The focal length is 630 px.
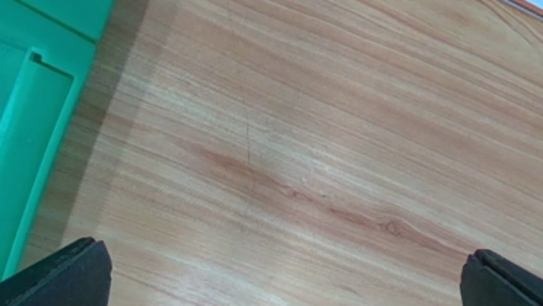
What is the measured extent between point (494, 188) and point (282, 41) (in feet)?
0.449

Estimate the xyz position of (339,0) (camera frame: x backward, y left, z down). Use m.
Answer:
(-0.305, -0.033, -0.073)

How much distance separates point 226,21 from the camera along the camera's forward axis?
0.959 feet

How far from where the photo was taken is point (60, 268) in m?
0.124

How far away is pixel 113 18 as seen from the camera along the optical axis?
0.281m

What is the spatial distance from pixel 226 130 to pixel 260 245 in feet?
0.188

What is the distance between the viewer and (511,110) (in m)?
0.330

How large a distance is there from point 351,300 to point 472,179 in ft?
0.295

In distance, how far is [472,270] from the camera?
13.8cm

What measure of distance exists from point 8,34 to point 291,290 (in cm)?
17.1

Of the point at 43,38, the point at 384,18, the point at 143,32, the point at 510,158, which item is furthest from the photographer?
the point at 510,158

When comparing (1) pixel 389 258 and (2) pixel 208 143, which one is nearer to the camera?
(2) pixel 208 143

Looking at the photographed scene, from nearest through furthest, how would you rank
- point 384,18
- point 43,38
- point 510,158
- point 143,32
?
point 43,38 → point 143,32 → point 384,18 → point 510,158

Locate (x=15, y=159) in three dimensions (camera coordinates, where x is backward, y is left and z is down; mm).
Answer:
(-236, 95, 3)

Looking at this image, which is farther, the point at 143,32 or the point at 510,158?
the point at 510,158

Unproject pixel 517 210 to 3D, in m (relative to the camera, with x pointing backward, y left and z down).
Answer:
(-0.334, -0.133, 0.031)

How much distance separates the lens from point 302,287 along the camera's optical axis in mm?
307

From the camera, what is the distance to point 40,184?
0.246m

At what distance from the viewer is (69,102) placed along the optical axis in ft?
0.811

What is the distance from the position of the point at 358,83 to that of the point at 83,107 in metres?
0.129

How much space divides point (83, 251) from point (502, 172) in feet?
0.835

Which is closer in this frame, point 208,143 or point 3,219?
point 3,219

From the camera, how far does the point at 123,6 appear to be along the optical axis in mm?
282
